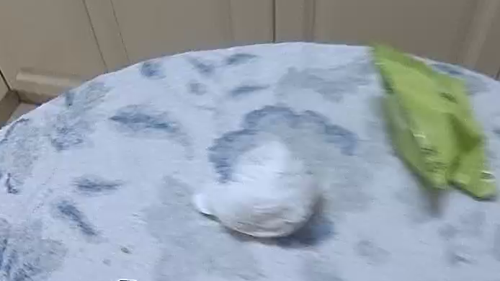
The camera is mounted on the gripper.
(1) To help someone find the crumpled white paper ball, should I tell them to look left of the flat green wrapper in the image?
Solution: yes
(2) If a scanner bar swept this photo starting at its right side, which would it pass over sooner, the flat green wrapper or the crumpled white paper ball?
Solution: the flat green wrapper
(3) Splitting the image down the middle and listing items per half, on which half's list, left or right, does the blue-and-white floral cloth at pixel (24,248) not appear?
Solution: right
